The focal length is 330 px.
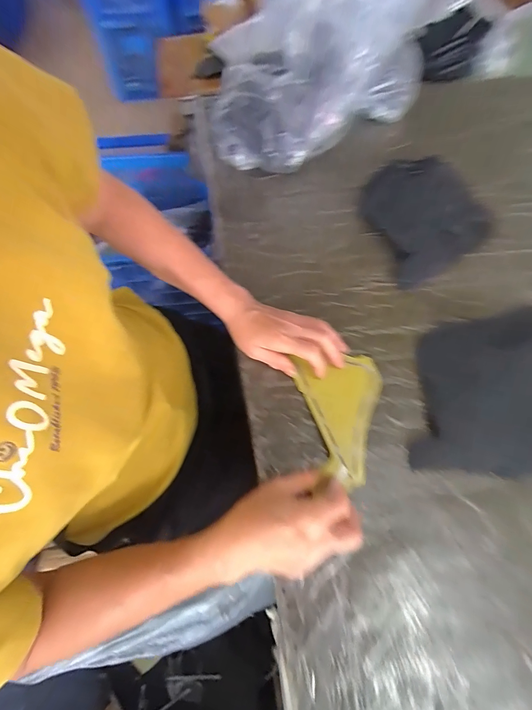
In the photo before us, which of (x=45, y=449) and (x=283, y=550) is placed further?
(x=283, y=550)

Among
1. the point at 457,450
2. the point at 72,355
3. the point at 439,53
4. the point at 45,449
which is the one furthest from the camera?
the point at 439,53

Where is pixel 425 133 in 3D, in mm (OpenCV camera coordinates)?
(349, -483, 711)

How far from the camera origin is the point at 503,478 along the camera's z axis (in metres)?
0.36

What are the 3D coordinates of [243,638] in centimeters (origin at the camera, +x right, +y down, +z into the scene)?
(-4.6, 57.6, 66.1)

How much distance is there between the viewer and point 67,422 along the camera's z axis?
0.797 ft

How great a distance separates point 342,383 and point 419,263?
0.24 meters

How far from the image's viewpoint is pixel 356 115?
2.190 ft

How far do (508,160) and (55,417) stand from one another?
93.4cm

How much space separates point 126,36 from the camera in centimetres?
170.6

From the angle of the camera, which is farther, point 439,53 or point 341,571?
point 439,53

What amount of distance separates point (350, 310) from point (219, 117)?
1.414 ft

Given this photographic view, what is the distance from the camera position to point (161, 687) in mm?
630

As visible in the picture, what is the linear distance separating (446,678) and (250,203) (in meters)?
0.63

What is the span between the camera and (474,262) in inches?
20.17

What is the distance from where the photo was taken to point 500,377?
38.7 cm

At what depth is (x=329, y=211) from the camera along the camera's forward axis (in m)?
0.56

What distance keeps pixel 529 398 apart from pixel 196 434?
40.5cm

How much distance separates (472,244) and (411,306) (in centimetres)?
16.9

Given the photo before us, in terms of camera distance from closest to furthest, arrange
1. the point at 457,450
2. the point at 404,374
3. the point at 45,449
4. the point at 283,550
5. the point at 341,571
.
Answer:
1. the point at 45,449
2. the point at 283,550
3. the point at 341,571
4. the point at 457,450
5. the point at 404,374

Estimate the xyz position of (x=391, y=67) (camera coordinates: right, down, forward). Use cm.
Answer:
(23.1, -52.8, 59.9)

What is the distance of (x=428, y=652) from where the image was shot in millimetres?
285

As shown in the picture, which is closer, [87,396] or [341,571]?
[87,396]
